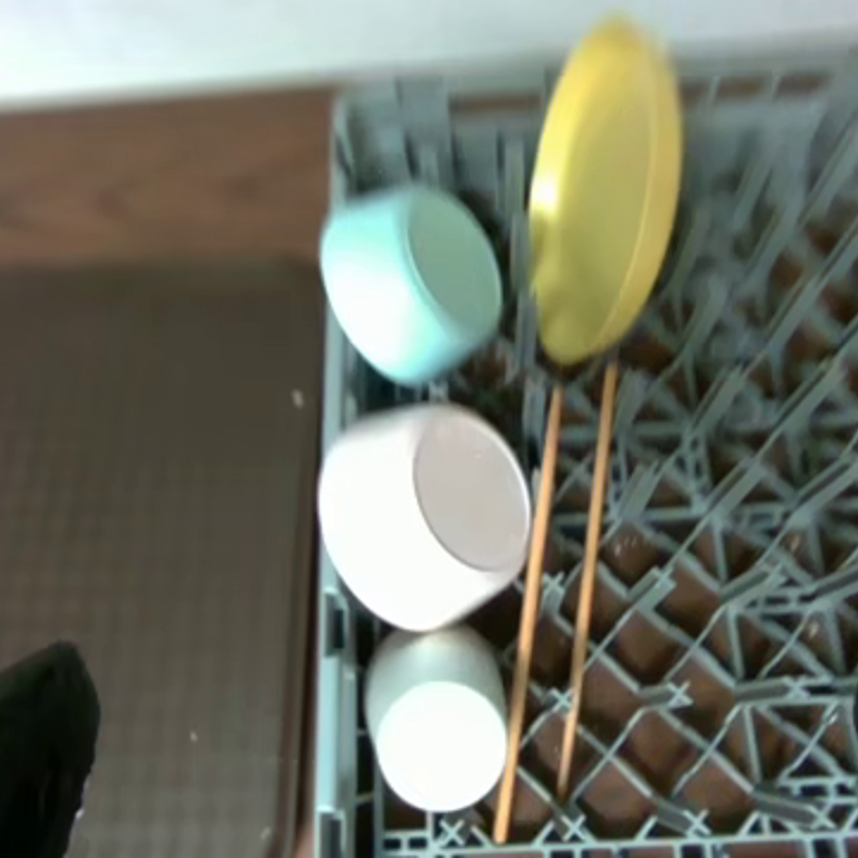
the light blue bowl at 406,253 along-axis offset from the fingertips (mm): 337
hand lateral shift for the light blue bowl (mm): left: 31
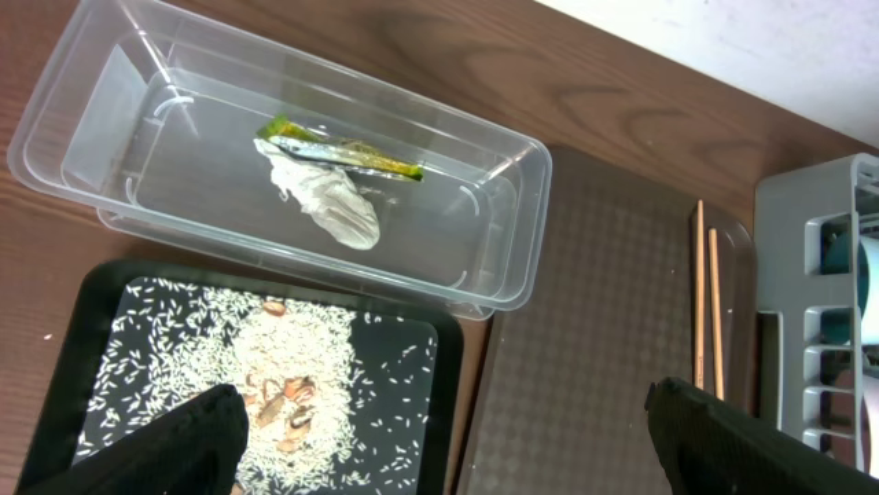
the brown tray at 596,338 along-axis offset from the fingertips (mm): 285
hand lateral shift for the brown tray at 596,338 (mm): right: 152
